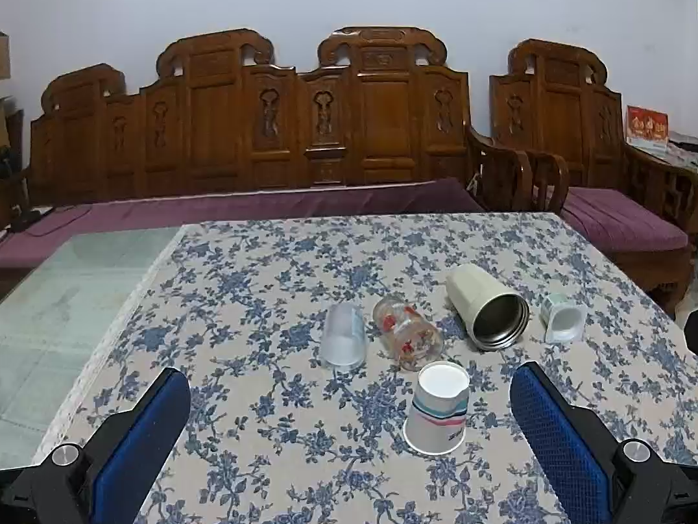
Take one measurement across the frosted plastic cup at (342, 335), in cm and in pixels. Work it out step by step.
True size ≈ 5.6 cm
Edges: (322, 335), (366, 337)
Size in the image = √((366 − 322)² + (337 − 335)²) = 44 px
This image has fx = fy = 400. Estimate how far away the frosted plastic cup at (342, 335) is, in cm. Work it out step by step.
Distance = focal length × true size / size in the image = 400 × 5.6 / 44 = 50.9 cm
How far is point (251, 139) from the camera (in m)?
1.54
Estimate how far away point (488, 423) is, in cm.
41.8
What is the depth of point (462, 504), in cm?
32.6
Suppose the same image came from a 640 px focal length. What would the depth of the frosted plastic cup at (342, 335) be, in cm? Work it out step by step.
Distance = focal length × true size / size in the image = 640 × 5.6 / 44 = 81.5 cm
